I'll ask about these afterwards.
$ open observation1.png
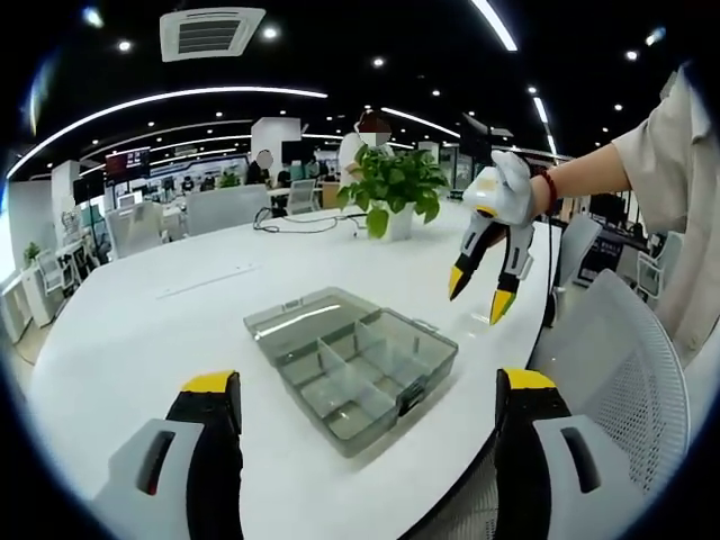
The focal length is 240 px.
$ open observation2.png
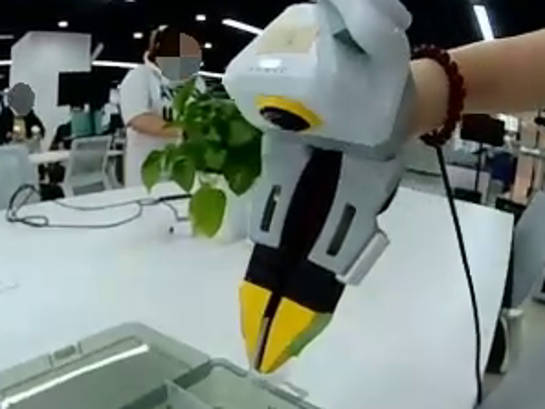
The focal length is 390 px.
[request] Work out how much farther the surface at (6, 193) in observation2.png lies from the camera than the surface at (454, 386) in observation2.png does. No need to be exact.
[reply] Roughly 2 ft
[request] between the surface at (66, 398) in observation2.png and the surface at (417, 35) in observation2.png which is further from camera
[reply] The surface at (417, 35) in observation2.png
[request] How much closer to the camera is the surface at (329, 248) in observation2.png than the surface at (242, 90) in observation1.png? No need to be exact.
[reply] 9 ft
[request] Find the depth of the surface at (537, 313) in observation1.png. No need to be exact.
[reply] Roughly 1 ft
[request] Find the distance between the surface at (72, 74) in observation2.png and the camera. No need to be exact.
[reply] Roughly 11 ft
